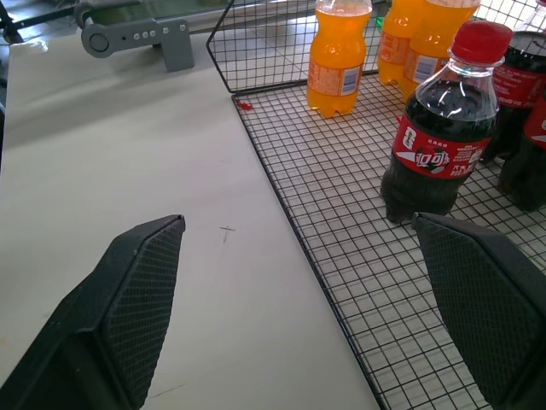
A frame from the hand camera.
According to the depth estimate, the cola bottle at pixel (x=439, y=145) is 235 mm from the camera.
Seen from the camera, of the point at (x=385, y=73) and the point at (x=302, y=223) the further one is the point at (x=385, y=73).
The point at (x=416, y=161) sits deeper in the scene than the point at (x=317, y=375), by 38 mm.
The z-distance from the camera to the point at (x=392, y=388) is 203 mm.
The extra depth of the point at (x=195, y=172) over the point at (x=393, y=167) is 76 mm.
